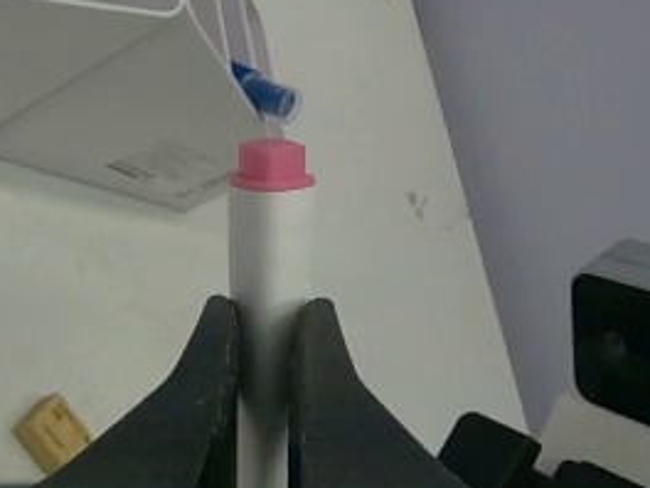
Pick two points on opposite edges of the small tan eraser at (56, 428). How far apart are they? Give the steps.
True size ≈ 2.4 cm
Opposite edges: (27, 452), (75, 414)
Size in the image = √((75 − 27)² + (452 − 414)²) = 61 px
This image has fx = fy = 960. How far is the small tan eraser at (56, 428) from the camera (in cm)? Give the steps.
Depth = focal length × true size / size in the image = 960 × 2.4 / 61 = 37.8 cm
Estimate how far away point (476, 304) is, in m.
0.797
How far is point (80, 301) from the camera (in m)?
0.446
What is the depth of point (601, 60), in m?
0.858
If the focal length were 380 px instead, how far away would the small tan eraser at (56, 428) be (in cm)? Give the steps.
Depth = focal length × true size / size in the image = 380 × 2.4 / 61 = 15.0 cm
